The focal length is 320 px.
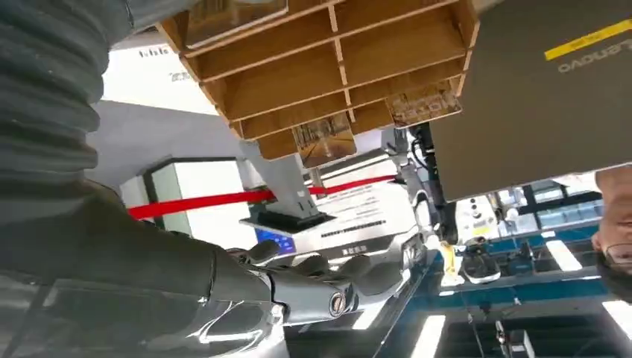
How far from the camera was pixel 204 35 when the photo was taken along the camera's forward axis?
0.164 metres

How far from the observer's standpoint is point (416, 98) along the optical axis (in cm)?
27.8

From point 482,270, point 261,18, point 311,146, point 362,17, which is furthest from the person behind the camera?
point 482,270

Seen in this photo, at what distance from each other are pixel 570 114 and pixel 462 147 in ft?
0.357

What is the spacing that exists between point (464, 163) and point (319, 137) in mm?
187

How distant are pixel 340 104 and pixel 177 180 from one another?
11.611ft

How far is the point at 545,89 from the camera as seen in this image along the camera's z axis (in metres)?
0.354

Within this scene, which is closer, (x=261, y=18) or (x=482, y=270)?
(x=261, y=18)

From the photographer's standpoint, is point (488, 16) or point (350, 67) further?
point (488, 16)

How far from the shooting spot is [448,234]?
2040mm

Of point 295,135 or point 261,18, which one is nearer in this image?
point 261,18

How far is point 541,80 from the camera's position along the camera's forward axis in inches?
14.11

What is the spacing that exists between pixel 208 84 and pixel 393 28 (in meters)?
0.158

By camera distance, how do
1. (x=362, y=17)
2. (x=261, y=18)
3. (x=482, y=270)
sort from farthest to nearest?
1. (x=482, y=270)
2. (x=362, y=17)
3. (x=261, y=18)

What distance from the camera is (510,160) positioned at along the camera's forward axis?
0.355 meters

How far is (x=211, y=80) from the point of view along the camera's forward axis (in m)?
0.248

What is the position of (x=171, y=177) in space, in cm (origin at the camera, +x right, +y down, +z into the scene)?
(-159.8, -4.7, 353.5)

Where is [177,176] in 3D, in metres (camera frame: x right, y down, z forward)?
(-1.512, -0.055, 3.490)

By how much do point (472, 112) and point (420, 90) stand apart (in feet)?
0.486

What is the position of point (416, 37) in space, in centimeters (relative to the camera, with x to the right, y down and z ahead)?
(8.2, -11.9, 26.5)

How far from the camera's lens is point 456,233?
1990 millimetres

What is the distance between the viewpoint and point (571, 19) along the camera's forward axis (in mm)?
358

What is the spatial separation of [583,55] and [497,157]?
137 mm
